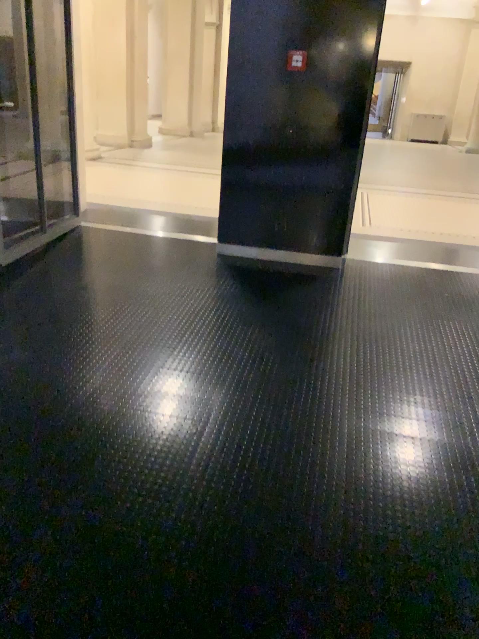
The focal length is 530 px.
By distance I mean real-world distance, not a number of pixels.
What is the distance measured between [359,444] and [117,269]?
7.73 feet

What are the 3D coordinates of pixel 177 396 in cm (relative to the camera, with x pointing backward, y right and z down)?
(-251, -29, 40)

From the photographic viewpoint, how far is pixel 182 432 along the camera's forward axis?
2.29 m

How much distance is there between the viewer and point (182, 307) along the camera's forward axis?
11.2ft

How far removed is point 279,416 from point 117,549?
0.95 metres

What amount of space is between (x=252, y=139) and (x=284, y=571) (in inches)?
124

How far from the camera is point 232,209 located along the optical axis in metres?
4.28

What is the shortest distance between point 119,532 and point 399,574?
0.92 meters

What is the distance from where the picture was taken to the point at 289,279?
398 centimetres

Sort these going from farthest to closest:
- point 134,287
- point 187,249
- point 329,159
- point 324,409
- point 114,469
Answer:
point 187,249
point 329,159
point 134,287
point 324,409
point 114,469

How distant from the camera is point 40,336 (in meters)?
2.96

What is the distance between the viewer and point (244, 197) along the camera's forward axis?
420cm

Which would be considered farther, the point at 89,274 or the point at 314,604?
the point at 89,274

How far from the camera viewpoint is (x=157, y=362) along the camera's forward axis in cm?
278

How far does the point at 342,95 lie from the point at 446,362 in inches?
82.0

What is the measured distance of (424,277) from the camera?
4.21 m

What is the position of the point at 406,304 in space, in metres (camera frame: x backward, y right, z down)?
(-3.64, 1.15, -0.05)

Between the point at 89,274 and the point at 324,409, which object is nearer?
the point at 324,409

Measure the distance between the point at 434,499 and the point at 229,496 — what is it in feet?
2.56

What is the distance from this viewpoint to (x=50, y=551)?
1697 millimetres

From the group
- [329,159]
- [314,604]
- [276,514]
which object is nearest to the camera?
[314,604]

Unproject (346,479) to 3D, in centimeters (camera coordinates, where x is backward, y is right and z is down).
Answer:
(-208, 42, 65)

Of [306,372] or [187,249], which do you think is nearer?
[306,372]
